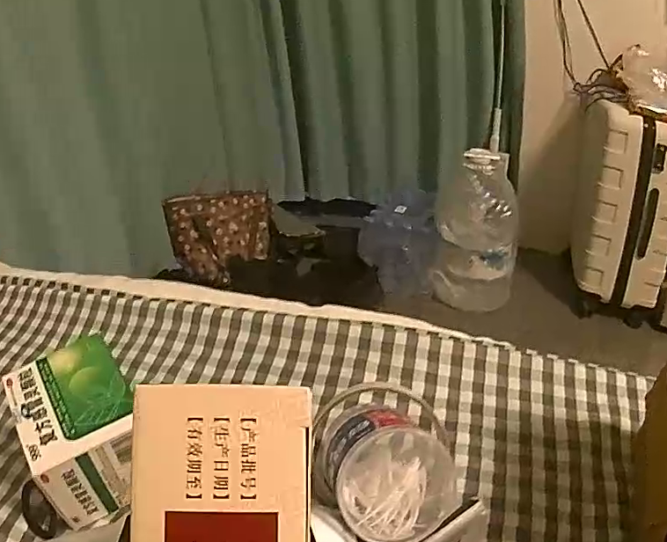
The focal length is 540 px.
- The surface at <256, 300> is how far from the camera? No need to be exact. Write numbers in words.
- Forty-nine centimetres.
- The surface at <70, 414> is how far from the camera? No need to be exact. Write numbers in words.
- Twenty-eight centimetres.
- The surface at <512, 312> is how far from the camera? No need to be exact. Write numbers in words.
- One hundred fifty-six centimetres.
- The surface at <84, 32> is how far from the camera? No need to be exact. Write numbers in words.
- One hundred ten centimetres.
- The surface at <63, 505> is how far from the camera? No need to be exact. Write numbers in words.
- Twenty-seven centimetres.
- The surface at <402, 453> is how far from the camera? No need to be exact. Write numbers in words.
- Twenty-six centimetres.
